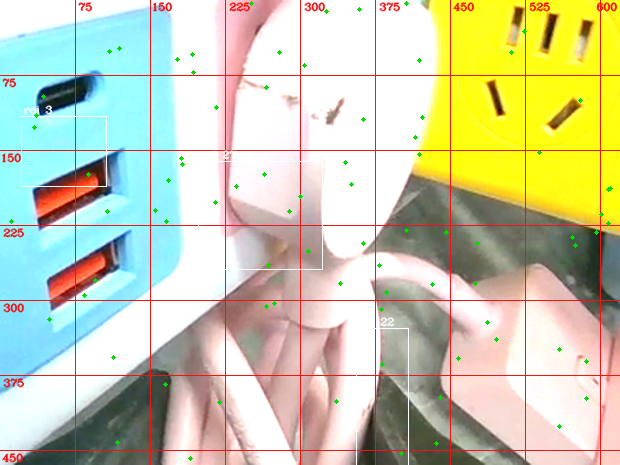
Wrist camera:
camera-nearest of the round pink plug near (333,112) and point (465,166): the round pink plug near (333,112)
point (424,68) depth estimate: 106 millimeters
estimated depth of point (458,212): 280 millimeters
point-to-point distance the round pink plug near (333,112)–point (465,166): 57 millimeters
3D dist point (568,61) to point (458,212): 157 millimeters
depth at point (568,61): 125 millimeters
